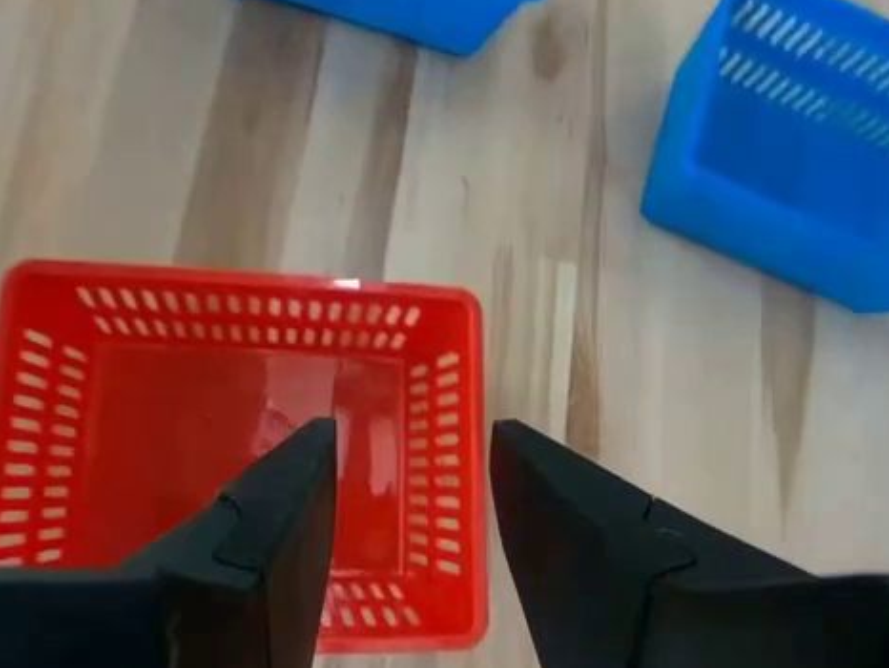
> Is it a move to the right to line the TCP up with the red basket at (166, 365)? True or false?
False
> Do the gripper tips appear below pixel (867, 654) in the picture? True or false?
False.
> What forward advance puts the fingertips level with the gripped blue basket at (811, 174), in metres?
0.231 metres.
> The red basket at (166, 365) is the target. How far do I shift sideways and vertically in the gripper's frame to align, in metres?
The alignment correction needed for the red basket at (166, 365) in the gripper's own frame is 0.091 metres to the left and 0.037 metres down.
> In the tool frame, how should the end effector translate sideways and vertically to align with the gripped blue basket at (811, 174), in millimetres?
It's 218 millimetres to the right and 29 millimetres up.
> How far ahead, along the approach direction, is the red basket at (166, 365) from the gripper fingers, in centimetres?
About 13.1 centimetres along the axis.
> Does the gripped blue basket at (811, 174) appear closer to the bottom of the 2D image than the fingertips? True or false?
False.
